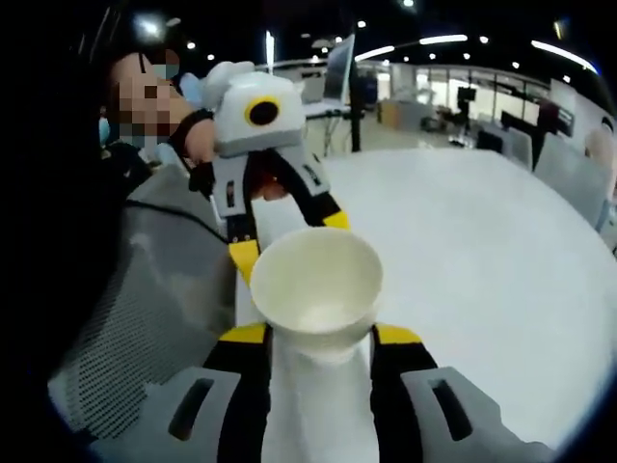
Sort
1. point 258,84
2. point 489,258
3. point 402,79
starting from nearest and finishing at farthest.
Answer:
1. point 258,84
2. point 489,258
3. point 402,79

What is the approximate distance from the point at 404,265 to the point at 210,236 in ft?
0.91

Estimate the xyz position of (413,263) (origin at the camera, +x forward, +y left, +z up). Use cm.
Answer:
(25.1, -12.5, -3.8)

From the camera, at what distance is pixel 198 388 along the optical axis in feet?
0.15

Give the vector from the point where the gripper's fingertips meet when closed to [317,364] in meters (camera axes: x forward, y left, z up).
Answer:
(0.037, 0.013, -0.066)

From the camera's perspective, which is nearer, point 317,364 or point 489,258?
point 317,364

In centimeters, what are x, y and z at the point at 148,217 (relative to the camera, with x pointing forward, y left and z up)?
(18.2, 20.4, 2.1)

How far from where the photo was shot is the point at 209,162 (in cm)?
16.1

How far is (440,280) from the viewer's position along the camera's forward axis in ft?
0.73

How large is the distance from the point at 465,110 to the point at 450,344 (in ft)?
17.08

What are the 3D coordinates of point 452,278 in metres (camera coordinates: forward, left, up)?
(0.222, -0.174, -0.056)

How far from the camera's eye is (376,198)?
15.27 inches

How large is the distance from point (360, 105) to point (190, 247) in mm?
716

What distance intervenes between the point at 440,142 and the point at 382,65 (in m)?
2.43

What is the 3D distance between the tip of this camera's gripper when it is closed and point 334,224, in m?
0.07

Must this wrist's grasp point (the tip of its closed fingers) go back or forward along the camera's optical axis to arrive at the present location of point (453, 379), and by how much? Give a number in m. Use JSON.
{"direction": "back", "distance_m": 0.082}

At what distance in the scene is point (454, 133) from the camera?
3.71 m

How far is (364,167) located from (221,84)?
45.5 cm

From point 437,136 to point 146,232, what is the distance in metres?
5.49

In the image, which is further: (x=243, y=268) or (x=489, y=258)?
(x=489, y=258)

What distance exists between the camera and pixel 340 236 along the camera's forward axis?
127 millimetres

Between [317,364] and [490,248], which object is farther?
[490,248]

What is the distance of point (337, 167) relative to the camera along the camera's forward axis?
1.743ft

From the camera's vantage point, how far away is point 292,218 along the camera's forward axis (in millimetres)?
357

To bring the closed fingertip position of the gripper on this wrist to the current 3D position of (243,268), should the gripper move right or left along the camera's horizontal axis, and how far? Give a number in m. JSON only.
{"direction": "left", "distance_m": 0.063}

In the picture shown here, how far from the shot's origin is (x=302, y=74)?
454.2cm

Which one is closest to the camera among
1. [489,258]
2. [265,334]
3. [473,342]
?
[265,334]
